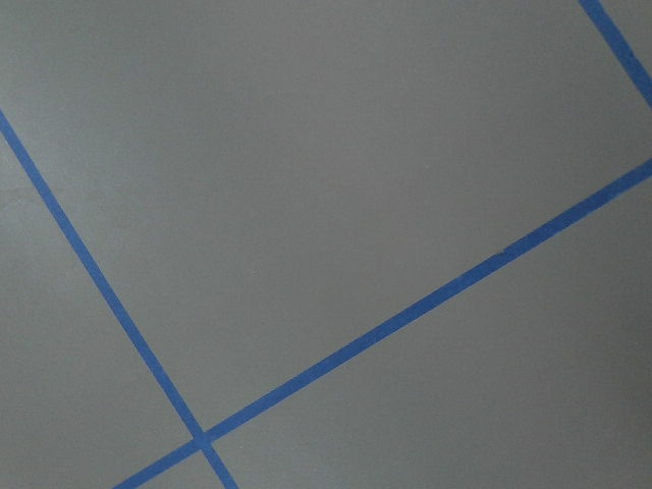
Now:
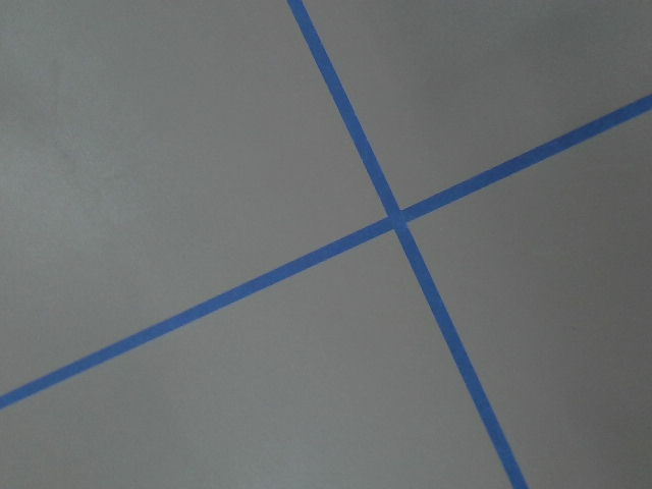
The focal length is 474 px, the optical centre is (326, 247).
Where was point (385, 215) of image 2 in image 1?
[191, 437]
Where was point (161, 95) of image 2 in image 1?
out of view
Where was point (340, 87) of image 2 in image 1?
[135, 323]
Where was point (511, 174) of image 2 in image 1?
[296, 390]
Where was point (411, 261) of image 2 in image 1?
[222, 474]
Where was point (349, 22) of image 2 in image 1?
[133, 263]
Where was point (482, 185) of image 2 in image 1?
[272, 403]
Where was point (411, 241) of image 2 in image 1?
[219, 457]
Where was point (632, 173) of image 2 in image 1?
[402, 381]
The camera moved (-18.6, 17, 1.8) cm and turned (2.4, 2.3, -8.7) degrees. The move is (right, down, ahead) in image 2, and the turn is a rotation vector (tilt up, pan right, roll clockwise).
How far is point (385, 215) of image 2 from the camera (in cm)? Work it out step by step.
Same point in image 1: (191, 437)
Lens distortion: small
Without the rotation = (191, 437) rotated by (-2.4, -2.3, 8.7) degrees = (138, 438)
Parallax in x = 138 - 385 = -247 px
Pixels from centre = 138 - 326 = -188 px
Depth = (focal length * move right - pixels from centre * move ahead) / parallax = (474 * (-18.6) - (-188) * 1.8) / (-247) = (-8816.4 - (-338.4)) / (-247) = -8478 / (-247) = 34.3 cm
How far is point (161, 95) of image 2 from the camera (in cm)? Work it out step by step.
Same point in image 1: out of view, so can't triangulate
Estimated depth ~ 36.8 cm
